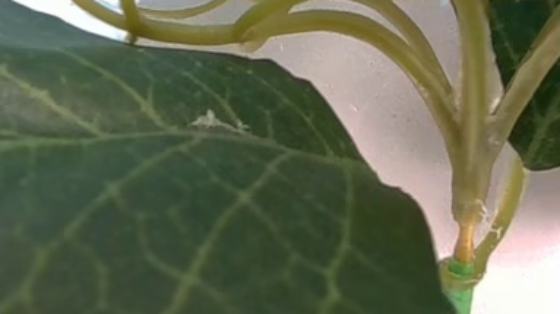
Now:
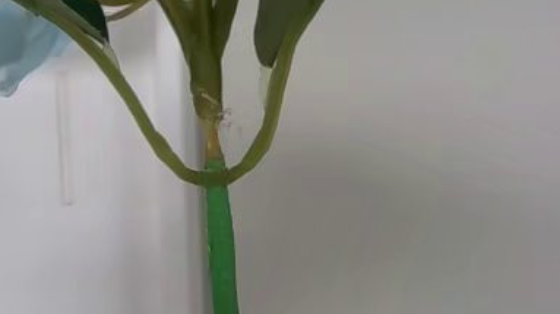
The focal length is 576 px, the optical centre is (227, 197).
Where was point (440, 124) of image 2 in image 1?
out of view
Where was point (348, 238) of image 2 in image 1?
out of view
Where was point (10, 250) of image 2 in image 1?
out of view
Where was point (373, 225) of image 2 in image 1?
out of view
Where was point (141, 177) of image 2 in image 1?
out of view
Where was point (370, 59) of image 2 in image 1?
out of view
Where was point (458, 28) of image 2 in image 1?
out of view
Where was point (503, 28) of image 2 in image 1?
out of view
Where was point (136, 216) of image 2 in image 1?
out of view
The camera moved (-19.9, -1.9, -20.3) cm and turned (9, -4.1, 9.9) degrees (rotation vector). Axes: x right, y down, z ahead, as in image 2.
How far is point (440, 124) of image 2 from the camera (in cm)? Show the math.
Match in image 1: out of view, so can't triangulate
Depth by eye ≈ 31.5 cm
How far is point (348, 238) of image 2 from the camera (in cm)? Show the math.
Match in image 1: out of view, so can't triangulate
Depth by eye ≈ 32.2 cm
